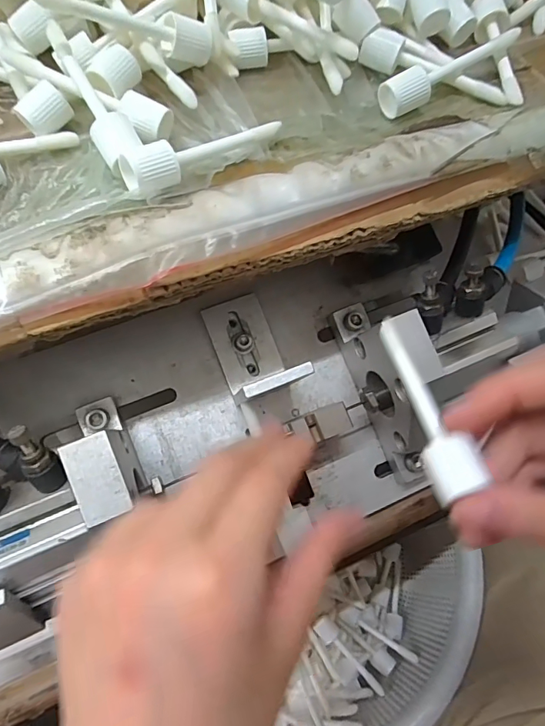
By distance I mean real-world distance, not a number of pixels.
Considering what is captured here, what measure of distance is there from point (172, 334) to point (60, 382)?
0.224 feet

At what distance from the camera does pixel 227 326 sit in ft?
0.90

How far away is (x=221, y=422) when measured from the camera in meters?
0.27

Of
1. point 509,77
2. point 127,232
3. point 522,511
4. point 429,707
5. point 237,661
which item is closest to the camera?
point 237,661

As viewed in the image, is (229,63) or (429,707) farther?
(429,707)

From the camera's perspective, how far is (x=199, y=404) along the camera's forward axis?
0.27 m

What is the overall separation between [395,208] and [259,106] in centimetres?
9.5

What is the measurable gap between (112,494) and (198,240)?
0.11 metres

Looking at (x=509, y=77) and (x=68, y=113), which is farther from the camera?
(x=509, y=77)

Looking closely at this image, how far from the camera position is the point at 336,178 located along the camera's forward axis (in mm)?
200

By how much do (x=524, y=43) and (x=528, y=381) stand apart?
0.23 meters

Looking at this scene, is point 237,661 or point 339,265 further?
point 339,265

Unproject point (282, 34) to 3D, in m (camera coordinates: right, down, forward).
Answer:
(0.006, -0.178, 0.250)

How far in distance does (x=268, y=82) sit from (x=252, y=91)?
12 millimetres

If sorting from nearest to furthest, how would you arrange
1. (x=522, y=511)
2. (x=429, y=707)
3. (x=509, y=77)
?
(x=522, y=511), (x=509, y=77), (x=429, y=707)

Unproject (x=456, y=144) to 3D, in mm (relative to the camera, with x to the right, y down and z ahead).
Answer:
(84, -101, 213)

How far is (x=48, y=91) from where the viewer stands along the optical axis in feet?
0.70

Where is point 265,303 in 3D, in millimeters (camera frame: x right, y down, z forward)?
(-4, -37, 285)

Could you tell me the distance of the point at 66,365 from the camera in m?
0.27

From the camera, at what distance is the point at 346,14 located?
241 millimetres

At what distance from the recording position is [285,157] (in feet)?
0.74

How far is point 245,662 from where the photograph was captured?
128mm

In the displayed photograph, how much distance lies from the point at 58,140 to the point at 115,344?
0.356ft
